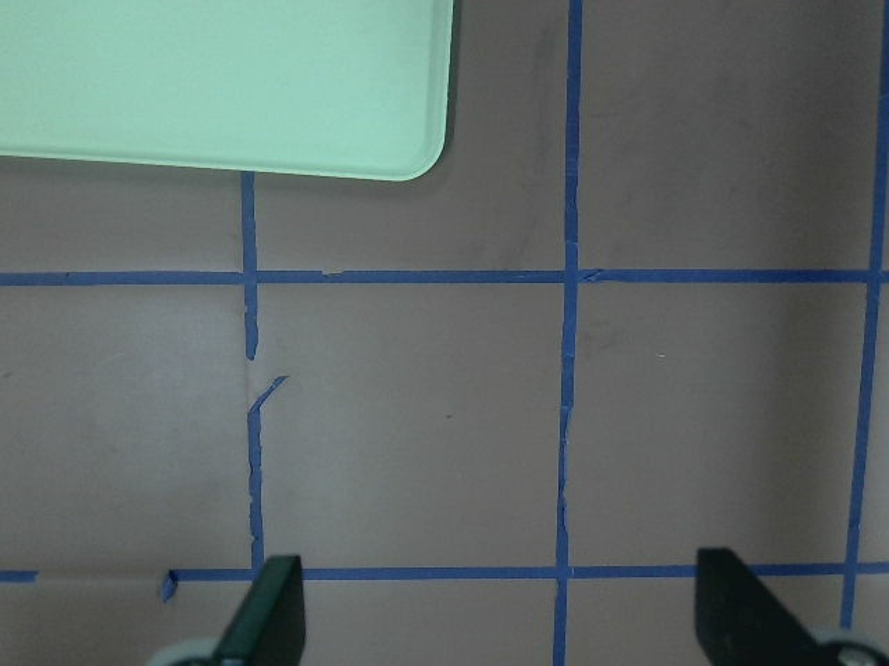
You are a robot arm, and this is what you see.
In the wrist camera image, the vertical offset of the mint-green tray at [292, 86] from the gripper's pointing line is 20.3 centimeters up.
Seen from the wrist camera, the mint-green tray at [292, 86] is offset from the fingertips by 12.5 centimeters left.
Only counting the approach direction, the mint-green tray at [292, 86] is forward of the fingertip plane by 32.1 centimeters.
